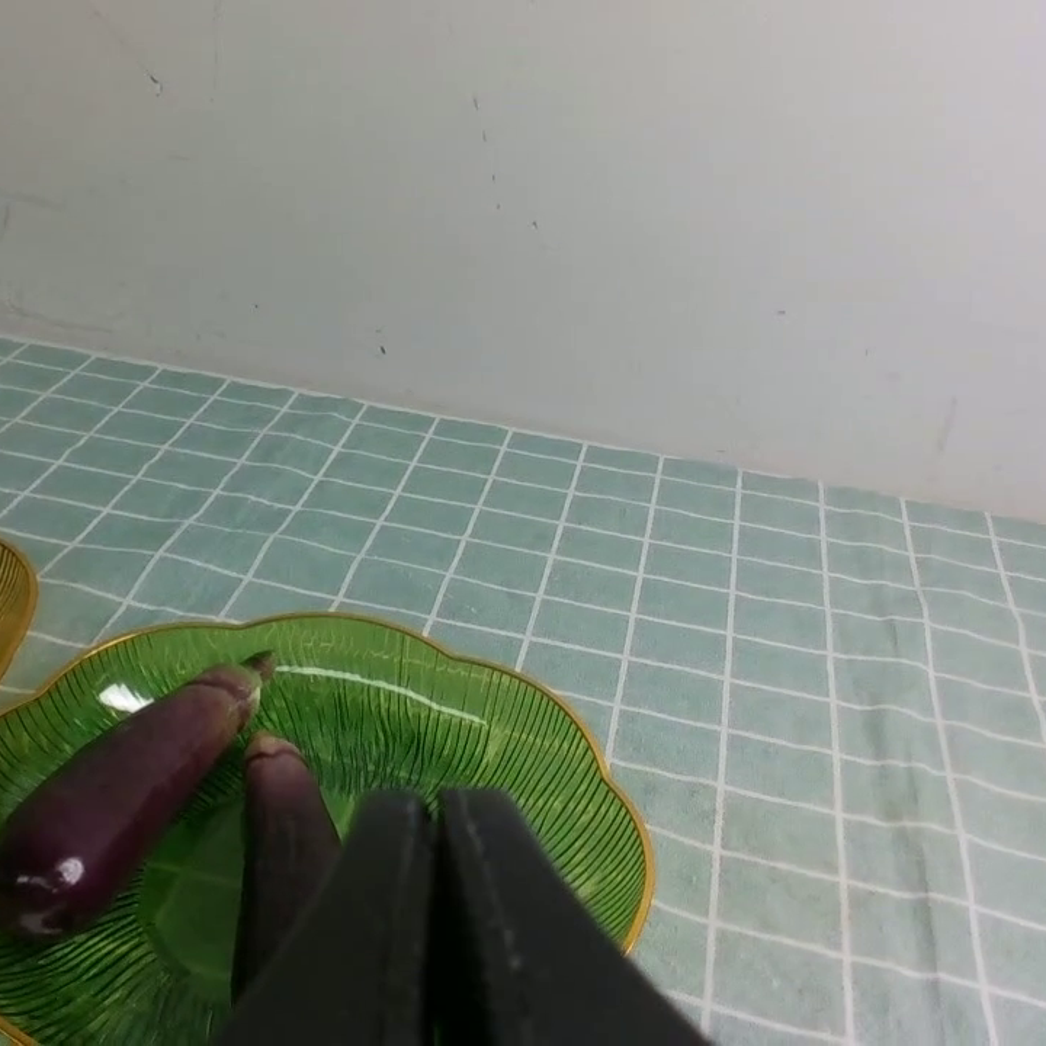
(1) If I pad the canvas so the slim dark purple eggplant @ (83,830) ends up centred, which side needs the extra padding, right or left?
Solution: left
(2) If I poke the slim dark purple eggplant on its left side, will it slide toward the centre of the photo?
Solution: yes
